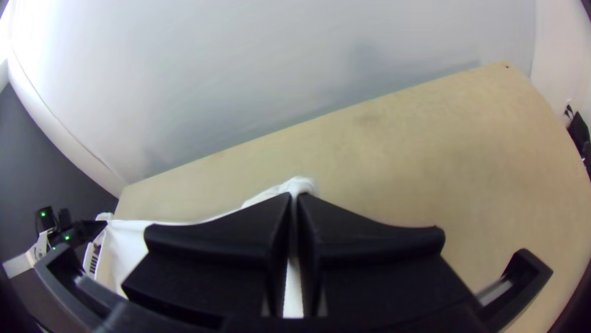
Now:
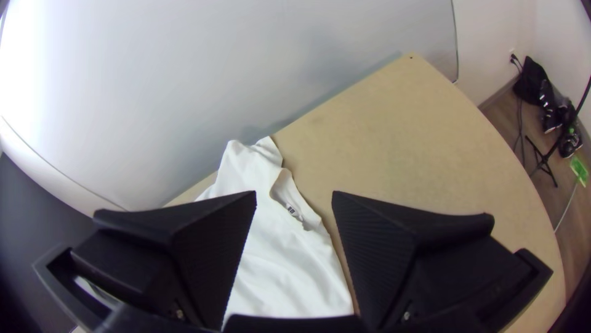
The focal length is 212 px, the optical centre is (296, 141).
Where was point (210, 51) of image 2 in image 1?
out of view
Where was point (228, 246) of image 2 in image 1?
on the gripper
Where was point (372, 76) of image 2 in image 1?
[451, 78]
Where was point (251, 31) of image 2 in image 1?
out of view
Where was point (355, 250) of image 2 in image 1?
on the gripper
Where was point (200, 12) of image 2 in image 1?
out of view
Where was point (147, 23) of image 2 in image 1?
out of view
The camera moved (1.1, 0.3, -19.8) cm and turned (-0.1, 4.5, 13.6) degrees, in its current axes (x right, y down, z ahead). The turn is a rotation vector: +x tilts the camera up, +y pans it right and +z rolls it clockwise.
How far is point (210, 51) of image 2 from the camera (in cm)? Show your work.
Match in image 1: out of view, so can't triangulate
Depth by eye: about 47.2 cm
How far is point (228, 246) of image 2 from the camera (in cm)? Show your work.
Match in image 1: it moves with the camera, so can't triangulate
Depth by eye: about 7.0 cm
